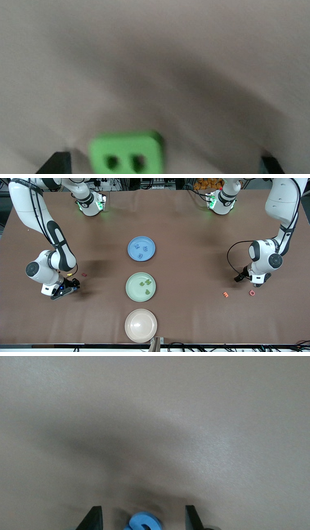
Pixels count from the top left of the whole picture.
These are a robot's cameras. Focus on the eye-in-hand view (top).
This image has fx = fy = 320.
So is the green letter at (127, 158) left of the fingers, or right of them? left
